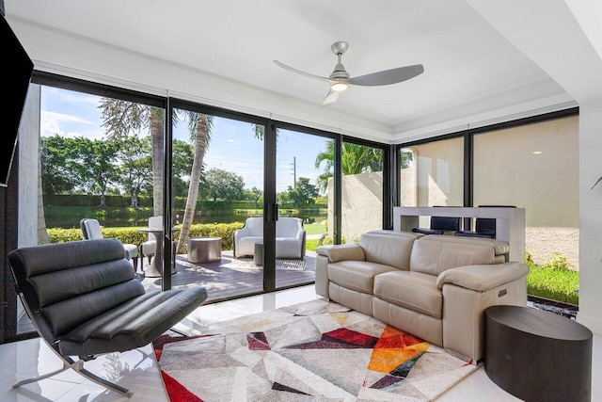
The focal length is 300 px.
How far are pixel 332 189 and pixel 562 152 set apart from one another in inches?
113

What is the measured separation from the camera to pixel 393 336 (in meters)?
2.55

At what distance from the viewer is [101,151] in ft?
9.53

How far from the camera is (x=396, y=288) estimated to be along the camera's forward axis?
8.56ft

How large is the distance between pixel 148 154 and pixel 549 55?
3.57 m

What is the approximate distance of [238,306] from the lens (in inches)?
132

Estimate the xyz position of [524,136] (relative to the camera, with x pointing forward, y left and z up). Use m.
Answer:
(3.79, -2.87, 0.82)

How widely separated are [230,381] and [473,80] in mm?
3951

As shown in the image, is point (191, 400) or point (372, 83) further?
point (372, 83)

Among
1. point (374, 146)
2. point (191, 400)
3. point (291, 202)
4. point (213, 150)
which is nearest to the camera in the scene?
point (191, 400)

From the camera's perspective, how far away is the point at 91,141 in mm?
2852

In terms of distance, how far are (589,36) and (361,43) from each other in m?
1.57

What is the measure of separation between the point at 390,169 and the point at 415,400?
4234 mm

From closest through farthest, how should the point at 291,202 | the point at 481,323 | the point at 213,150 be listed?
the point at 481,323, the point at 213,150, the point at 291,202

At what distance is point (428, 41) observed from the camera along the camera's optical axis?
2.68 metres

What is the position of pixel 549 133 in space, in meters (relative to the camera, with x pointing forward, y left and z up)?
(3.56, -3.01, 0.82)

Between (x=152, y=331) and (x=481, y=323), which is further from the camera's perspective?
(x=481, y=323)

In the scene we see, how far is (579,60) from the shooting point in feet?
6.89

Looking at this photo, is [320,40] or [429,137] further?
[429,137]

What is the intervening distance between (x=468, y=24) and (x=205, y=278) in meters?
3.64

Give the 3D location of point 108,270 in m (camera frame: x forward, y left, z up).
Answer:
(2.31, 1.50, -0.54)

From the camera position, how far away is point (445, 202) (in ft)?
15.4

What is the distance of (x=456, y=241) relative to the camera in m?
2.96
